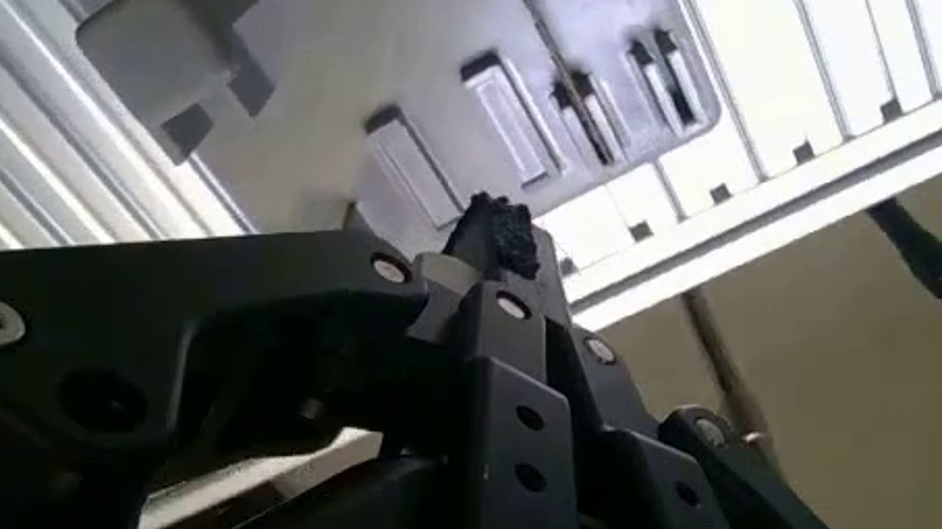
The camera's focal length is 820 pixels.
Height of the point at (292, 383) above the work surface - 259 mm
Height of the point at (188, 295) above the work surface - 267 mm
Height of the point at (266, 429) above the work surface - 264 mm
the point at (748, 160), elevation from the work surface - 0 mm
